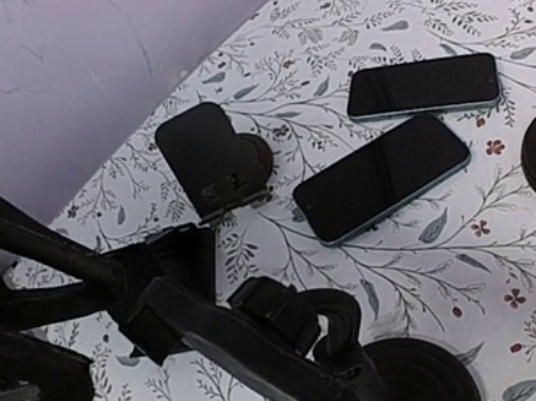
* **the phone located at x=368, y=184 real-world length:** 14.3 centimeters.
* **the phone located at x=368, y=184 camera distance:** 40.2 centimeters.
